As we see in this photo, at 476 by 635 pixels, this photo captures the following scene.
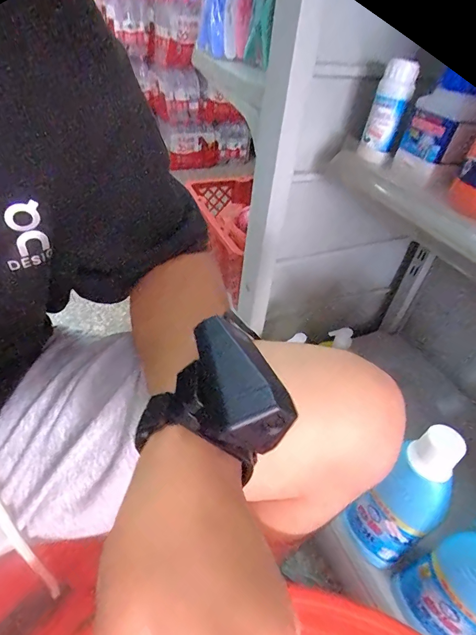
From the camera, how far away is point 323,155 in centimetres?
53.0

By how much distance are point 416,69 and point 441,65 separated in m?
0.041

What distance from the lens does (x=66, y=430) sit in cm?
30.0

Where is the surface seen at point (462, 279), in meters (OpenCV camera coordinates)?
(0.243, -0.042, 0.401)

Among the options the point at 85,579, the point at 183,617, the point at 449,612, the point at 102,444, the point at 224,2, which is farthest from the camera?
the point at 224,2

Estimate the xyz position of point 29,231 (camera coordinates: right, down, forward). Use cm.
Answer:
(-12.3, -5.1, 21.9)

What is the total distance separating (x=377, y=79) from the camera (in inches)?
16.89

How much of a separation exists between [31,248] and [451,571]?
19.23 inches

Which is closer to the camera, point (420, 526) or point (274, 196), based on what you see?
point (420, 526)

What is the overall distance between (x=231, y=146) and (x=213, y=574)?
5.832 ft

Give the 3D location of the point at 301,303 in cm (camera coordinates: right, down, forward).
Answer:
(14.6, -3.3, 85.4)

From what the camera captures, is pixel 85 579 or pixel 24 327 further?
pixel 85 579

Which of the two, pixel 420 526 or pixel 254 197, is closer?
pixel 420 526

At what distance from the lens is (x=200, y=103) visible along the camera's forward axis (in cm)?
159.1

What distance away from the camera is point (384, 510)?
0.445m

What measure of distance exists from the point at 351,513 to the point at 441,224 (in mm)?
387

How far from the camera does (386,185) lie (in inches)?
17.56

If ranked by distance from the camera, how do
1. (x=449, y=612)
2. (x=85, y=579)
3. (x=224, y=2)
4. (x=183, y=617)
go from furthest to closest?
1. (x=224, y=2)
2. (x=85, y=579)
3. (x=449, y=612)
4. (x=183, y=617)

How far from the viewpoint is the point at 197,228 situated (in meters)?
0.304

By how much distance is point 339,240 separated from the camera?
625 millimetres

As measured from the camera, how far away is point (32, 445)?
0.293 meters

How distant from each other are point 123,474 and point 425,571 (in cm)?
37.2

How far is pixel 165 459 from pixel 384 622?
11.20 inches
